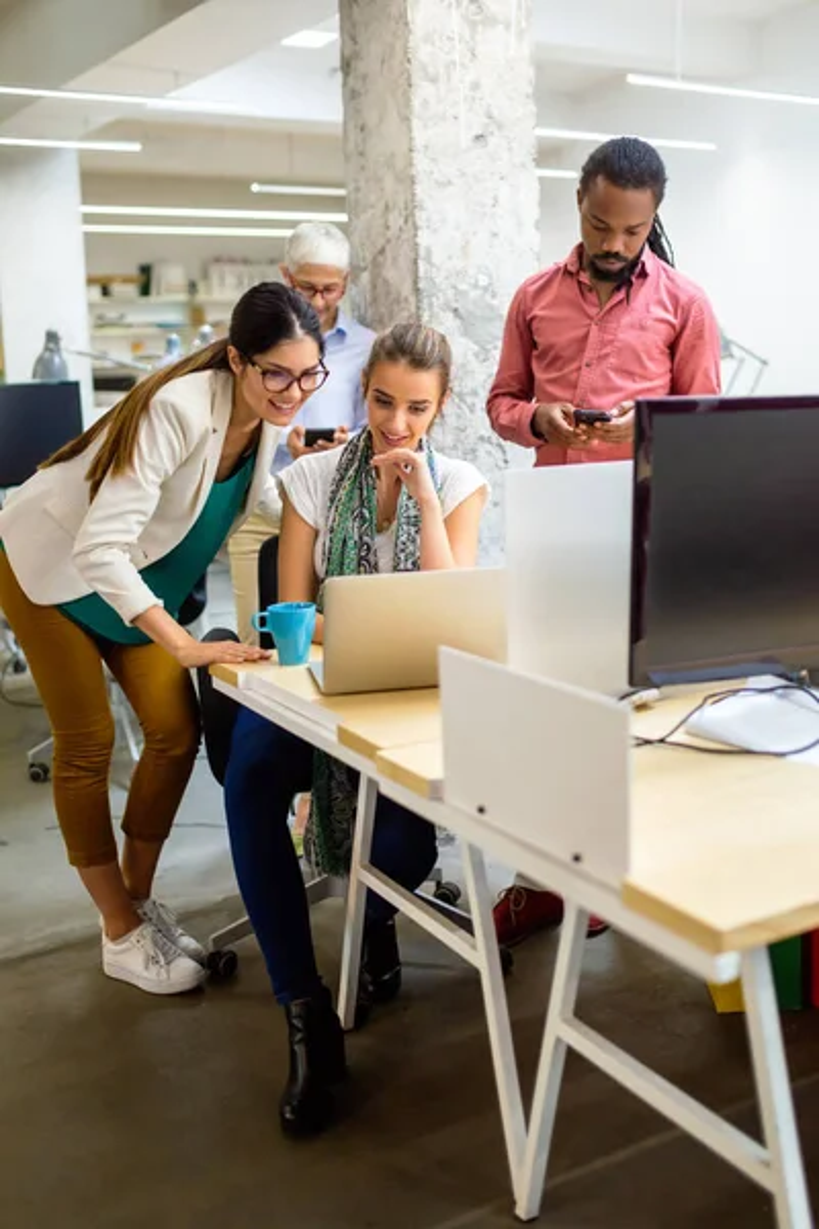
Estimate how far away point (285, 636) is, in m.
1.835
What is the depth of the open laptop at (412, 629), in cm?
167.8
